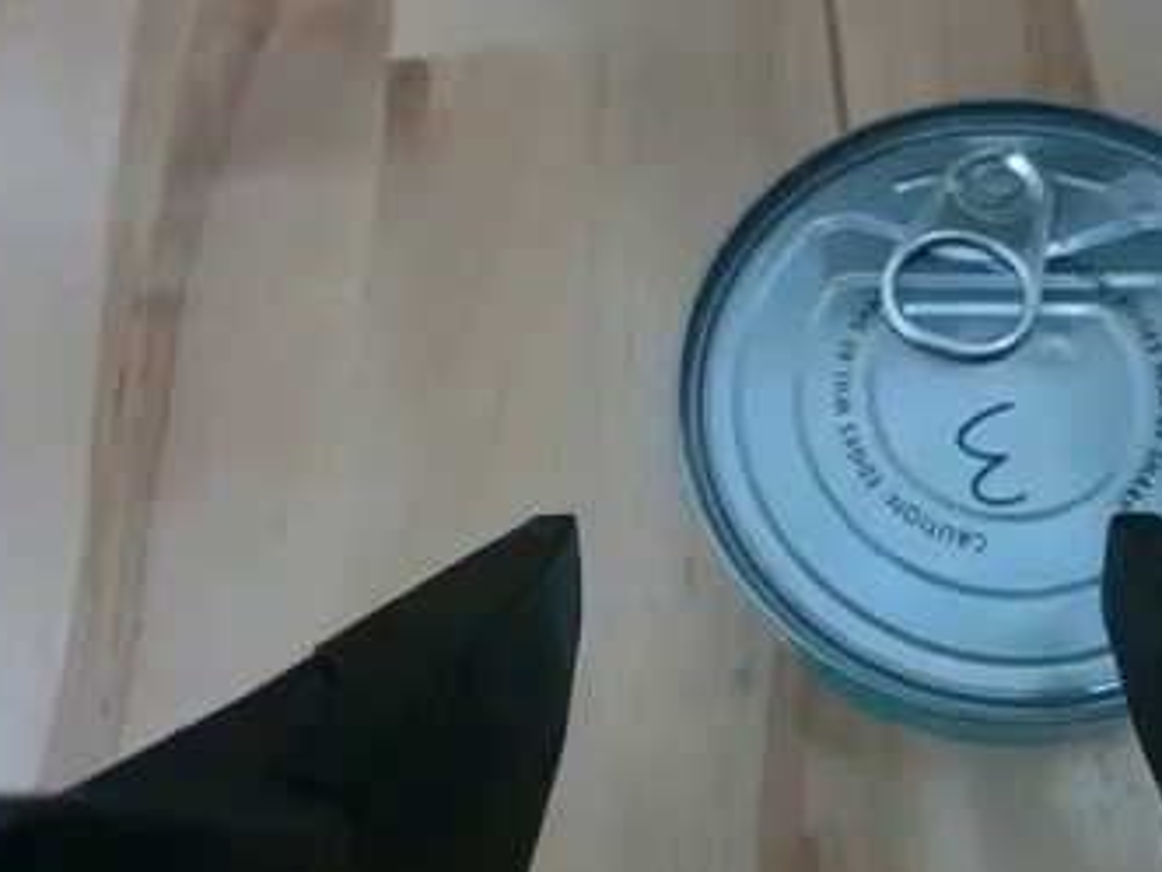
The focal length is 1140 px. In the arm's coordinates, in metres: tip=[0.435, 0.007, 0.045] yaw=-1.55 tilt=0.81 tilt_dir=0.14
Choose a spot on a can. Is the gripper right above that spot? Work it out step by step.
Can: pixel (1020, 348)
Spot straight below the gripper: (859, 627)
Offset right in the picture ≈ 0.023 m
Offset up in the picture ≈ 0.038 m
Picture right, in the arm's axes = (cos(yaw), sin(yaw)) = (cos(-1.55), sin(-1.55)) = (0.021, -1.000)
Picture up, in the arm's axes = (-sin(yaw), cos(yaw)) = (1.000, 0.021)
Move = offset right × picture right + offset up × picture up = 0.023 × (0.021, -1.000) + 0.038 × (1.000, 0.021) = (0.038, -0.022) m
New position = tip + move = (0.435, 0.007) + (0.038, -0.022) = (0.473, -0.015) m
Distance to move = √(0.038² + (-0.022)²) = 0.044 m
Lined up (within 0.02 m)? 0.044 ≥ 0.02, so no
